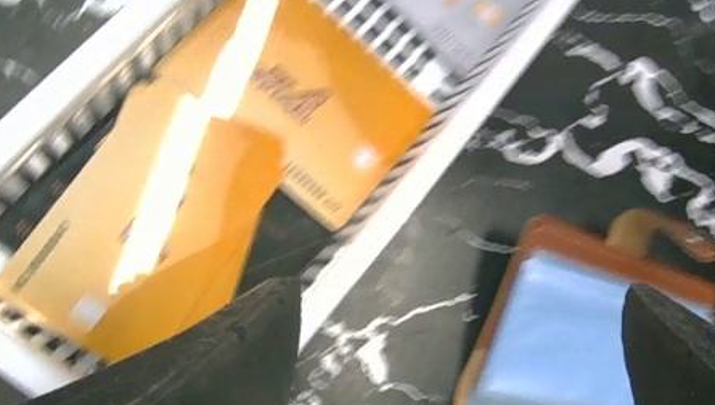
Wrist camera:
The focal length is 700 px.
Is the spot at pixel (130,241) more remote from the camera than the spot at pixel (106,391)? yes
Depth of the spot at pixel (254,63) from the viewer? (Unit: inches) approx. 10.3 inches
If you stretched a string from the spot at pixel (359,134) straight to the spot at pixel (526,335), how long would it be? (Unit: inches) approx. 4.0 inches
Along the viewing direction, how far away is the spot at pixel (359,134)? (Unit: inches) approx. 10.5 inches
